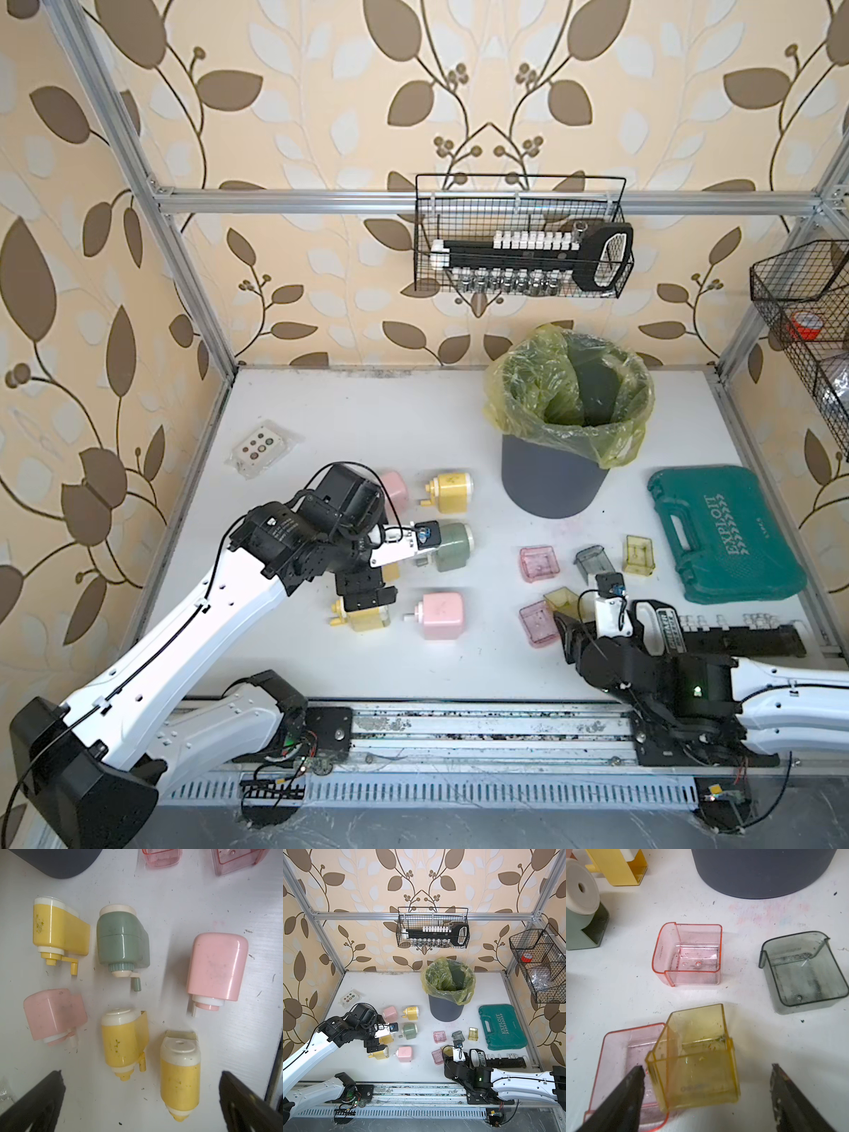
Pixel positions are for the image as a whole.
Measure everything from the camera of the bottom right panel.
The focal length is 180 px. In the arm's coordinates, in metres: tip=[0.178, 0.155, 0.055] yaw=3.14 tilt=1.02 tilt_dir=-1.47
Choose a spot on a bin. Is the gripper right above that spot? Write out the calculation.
Bin: pixel (765, 858)
Where the gripper would land: (718, 1083)
Offset right in the image: about 0.057 m
Offset up in the image: about 0.182 m
Image right, in the arm's axes = (cos(yaw), sin(yaw)) = (cos(3.14), sin(3.14)) = (-1.000, 0.002)
Image up, in the arm's axes = (-sin(yaw), cos(yaw)) = (-0.002, -1.000)
Move = offset right * image right + offset up * image up = 0.057 * (-1.000, 0.002) + 0.182 * (-0.002, -1.000) = (-0.057, -0.182) m
New position = tip + move = (0.178, 0.155) + (-0.057, -0.182) = (0.121, -0.027) m
Length of the move = sqrt((-0.057)^2 + (-0.182)^2) = 0.191 m
Lined up (within 0.02 m)? 0.191 >= 0.02, so no
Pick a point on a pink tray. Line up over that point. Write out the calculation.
Pink tray: pixel (617, 1050)
Where the gripper would land: (718, 1083)
Offset right in the image: about -0.092 m
Offset up in the image: about 0.025 m
Image right, in the arm's axes = (cos(yaw), sin(yaw)) = (cos(3.14), sin(3.14)) = (-1.000, 0.002)
Image up, in the arm's axes = (-sin(yaw), cos(yaw)) = (-0.002, -1.000)
Move = offset right * image right + offset up * image up = -0.092 * (-1.000, 0.002) + 0.025 * (-0.002, -1.000) = (0.092, -0.025) m
New position = tip + move = (0.178, 0.155) + (0.092, -0.025) = (0.270, 0.130) m
Length of the move = sqrt(0.092^2 + (-0.025)^2) = 0.095 m
Lined up before moving (within 0.02 m)? 0.095 >= 0.02, so no
